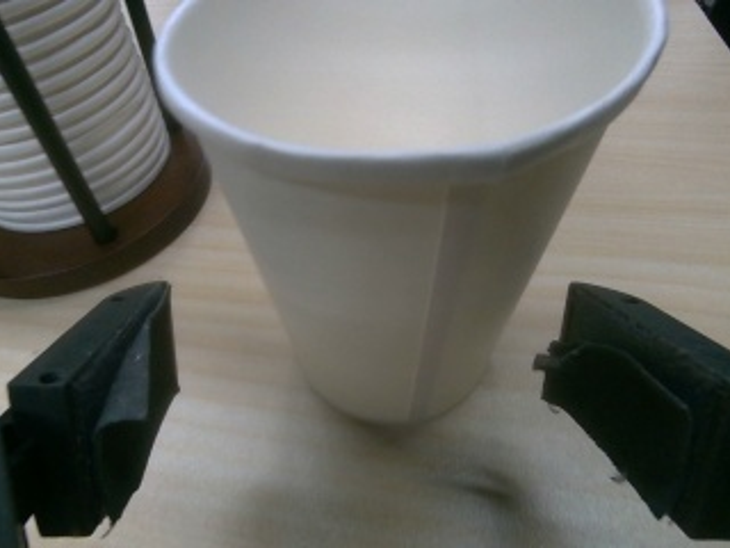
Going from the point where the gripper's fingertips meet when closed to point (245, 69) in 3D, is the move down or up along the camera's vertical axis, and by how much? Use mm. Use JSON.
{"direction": "up", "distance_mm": 45}

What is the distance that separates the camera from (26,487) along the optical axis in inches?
2.30

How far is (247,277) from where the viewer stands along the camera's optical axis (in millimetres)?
162

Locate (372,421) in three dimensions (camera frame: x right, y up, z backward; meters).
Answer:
(0.002, -0.038, -0.128)

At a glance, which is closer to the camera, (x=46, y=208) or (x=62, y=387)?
(x=62, y=387)

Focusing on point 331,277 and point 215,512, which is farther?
point 215,512

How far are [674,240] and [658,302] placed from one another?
28 millimetres

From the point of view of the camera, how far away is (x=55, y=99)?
13.5 centimetres

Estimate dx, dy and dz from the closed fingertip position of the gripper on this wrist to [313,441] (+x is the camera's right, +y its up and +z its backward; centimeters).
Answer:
(-1.1, -3.6, -1.3)

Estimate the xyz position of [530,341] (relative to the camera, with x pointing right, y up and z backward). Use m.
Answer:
(0.046, -0.019, -0.145)

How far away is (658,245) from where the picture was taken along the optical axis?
167 mm

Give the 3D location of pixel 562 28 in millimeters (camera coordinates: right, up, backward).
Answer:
(33, 42, -88)

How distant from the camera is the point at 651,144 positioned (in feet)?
0.657

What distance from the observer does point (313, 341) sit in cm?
10.2

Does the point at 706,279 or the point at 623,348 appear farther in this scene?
the point at 706,279

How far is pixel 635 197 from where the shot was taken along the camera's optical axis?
18.2cm

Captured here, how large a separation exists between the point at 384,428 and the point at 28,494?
8.5 centimetres

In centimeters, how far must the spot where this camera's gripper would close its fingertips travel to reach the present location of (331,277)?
3.6

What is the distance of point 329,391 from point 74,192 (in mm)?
96

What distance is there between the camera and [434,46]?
0.343 feet

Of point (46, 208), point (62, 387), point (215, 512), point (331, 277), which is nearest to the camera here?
point (62, 387)

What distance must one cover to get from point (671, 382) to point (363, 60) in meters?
0.081

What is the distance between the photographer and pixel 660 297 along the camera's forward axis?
0.154 meters

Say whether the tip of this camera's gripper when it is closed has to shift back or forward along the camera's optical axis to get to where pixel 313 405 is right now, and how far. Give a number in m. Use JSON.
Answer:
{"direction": "forward", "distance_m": 0.020}

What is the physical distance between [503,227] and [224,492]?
0.093 meters

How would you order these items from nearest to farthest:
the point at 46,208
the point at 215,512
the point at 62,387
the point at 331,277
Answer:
the point at 62,387
the point at 331,277
the point at 215,512
the point at 46,208
